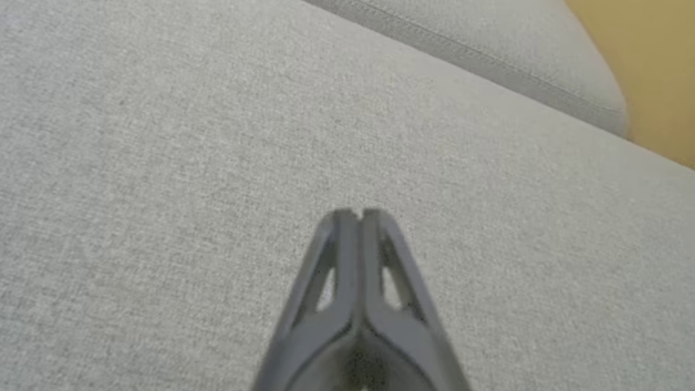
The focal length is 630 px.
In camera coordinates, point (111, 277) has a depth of 7.9 inches.
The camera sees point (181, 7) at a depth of 13.6 inches.
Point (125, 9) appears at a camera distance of 12.4 inches.
